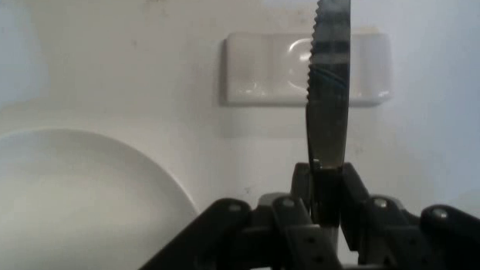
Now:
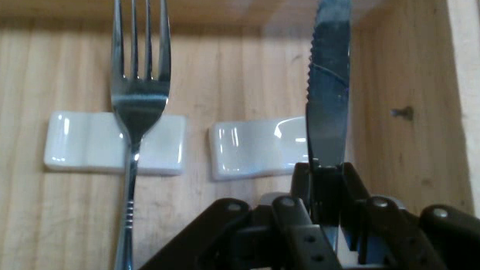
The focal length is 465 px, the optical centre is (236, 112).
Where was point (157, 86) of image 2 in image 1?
out of view
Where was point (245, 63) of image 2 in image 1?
out of view
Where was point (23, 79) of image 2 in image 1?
out of view
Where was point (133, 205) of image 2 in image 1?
out of view
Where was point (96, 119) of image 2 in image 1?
out of view
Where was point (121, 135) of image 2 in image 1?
out of view
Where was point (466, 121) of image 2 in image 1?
out of view
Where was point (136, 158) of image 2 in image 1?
out of view
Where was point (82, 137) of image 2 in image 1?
out of view
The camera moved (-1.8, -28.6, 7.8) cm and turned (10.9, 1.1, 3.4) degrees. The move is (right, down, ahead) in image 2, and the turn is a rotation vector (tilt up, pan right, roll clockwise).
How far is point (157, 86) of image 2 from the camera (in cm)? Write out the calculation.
Match in image 1: out of view, so can't triangulate
Depth by eye ≈ 25.8 cm
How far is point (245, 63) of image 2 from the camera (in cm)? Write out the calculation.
Match in image 1: out of view, so can't triangulate
Depth by eye ≈ 29.2 cm
